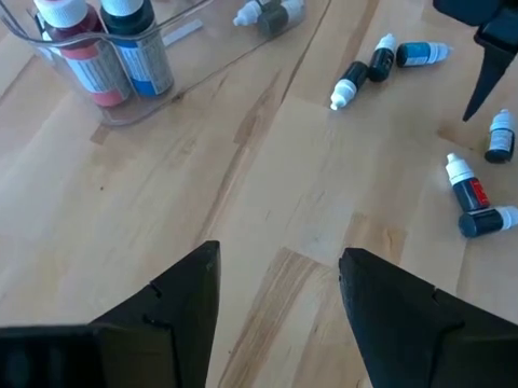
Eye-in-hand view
how far left right up down to get on the blue-capped bottle at pixel x=127, y=15
Measure in centimeters. Round it. Write numbers in words.
=> nine centimetres to the left; nine centimetres up
How far above or below the gripper's pointing line is the red-labelled bottle at pixel x=70, y=16 in the wrist camera image? Measure in centimeters. Round it. Write numbers in words.
=> nine centimetres up
Is the gap between the fingertips and the dark bottle at pixel x=468, y=190 smaller than 40 centimetres?
=> yes
Say whether the arm needs to shift left or right to align with the red-labelled bottle at pixel x=70, y=16.
=> left
